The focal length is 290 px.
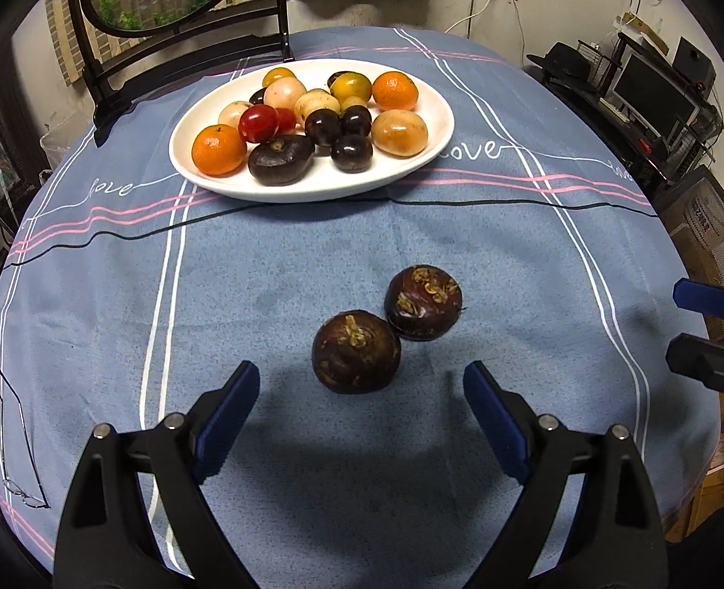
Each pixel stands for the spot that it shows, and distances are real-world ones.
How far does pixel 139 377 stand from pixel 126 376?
13 millimetres

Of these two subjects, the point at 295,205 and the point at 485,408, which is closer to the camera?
the point at 485,408

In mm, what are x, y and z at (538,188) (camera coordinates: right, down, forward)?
(157, -91, 204)

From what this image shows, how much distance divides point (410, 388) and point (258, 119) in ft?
0.67

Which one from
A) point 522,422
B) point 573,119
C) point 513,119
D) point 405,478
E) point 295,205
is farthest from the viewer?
point 573,119

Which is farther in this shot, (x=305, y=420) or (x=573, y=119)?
(x=573, y=119)

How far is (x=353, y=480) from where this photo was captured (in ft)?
0.38

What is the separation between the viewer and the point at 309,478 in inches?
4.59

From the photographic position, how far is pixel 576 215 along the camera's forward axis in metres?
0.19

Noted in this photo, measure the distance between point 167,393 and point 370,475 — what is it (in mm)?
120

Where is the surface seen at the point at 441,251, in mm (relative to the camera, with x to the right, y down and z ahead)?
(51, -27, 176)

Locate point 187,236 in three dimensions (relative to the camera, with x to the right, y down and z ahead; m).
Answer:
(-0.129, -0.042, 0.180)

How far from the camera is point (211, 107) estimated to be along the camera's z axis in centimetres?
22.3

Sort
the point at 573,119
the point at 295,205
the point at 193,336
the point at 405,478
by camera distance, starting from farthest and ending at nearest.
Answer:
the point at 573,119, the point at 295,205, the point at 193,336, the point at 405,478

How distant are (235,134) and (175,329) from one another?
14.8cm

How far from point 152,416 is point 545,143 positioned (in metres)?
0.42

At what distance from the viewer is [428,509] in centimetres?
10.9

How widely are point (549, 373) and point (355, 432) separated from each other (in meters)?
0.12

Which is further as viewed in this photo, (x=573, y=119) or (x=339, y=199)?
(x=573, y=119)

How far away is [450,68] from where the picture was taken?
0.30 metres

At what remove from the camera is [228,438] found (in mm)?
79

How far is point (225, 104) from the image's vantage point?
0.23 metres

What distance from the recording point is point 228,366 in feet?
0.47
